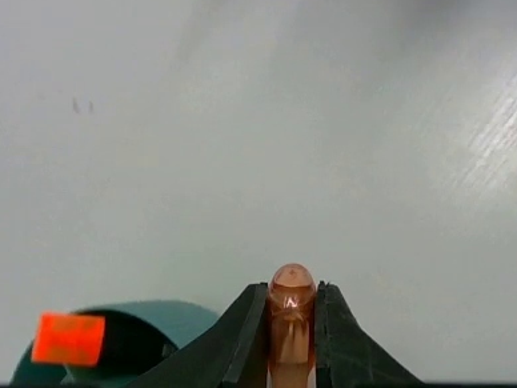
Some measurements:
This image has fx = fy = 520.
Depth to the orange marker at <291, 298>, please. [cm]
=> 12.6 cm
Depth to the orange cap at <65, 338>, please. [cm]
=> 27.4 cm
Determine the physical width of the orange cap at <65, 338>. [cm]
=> 3.2 cm
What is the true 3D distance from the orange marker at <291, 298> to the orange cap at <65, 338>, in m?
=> 0.197 m
